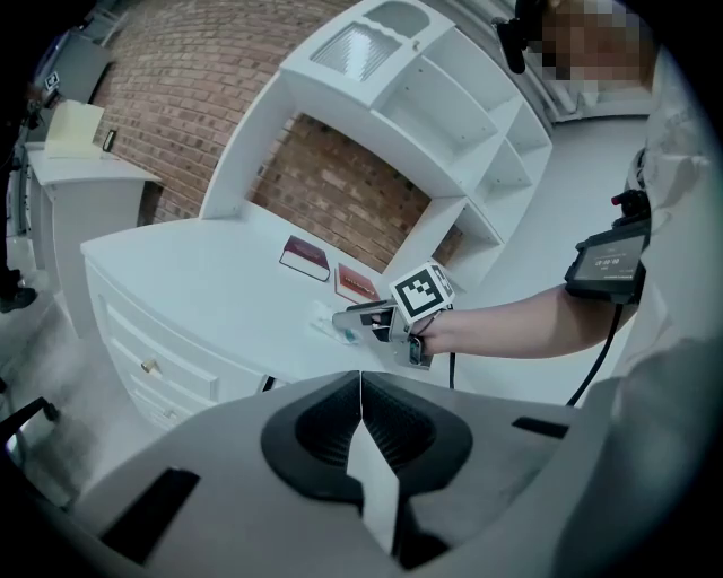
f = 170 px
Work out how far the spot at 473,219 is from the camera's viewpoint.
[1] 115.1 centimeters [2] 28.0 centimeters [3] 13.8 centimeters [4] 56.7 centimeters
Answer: [4] 56.7 centimeters
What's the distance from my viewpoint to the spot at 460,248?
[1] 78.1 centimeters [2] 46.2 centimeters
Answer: [1] 78.1 centimeters
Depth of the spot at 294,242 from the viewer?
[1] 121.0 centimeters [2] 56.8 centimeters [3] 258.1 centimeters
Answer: [2] 56.8 centimeters
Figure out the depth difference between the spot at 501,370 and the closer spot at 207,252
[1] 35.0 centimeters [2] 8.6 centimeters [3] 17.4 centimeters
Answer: [1] 35.0 centimeters
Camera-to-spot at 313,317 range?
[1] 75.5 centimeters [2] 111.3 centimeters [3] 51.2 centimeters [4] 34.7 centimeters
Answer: [4] 34.7 centimeters
